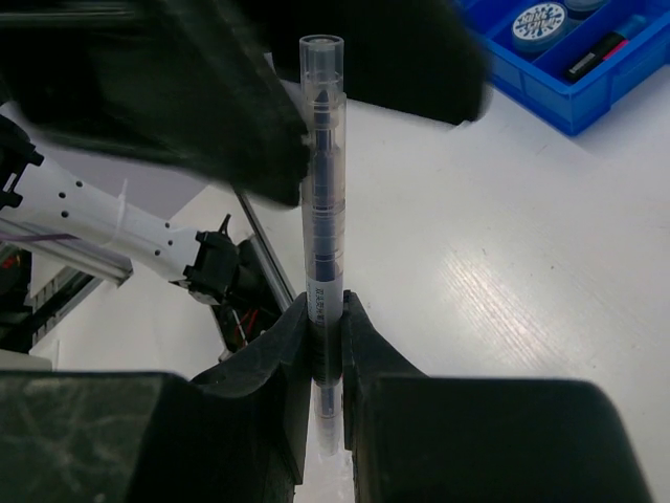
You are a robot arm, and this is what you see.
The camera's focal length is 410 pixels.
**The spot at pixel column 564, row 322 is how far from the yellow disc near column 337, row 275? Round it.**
I can't spot any yellow disc.

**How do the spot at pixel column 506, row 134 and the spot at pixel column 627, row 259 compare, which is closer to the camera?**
When the spot at pixel column 506, row 134 and the spot at pixel column 627, row 259 are compared by distance to the camera, the closer is the spot at pixel column 627, row 259.

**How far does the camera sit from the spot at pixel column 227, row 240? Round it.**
In this image, the depth of the spot at pixel column 227, row 240 is roughly 0.56 meters.

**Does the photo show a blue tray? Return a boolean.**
true

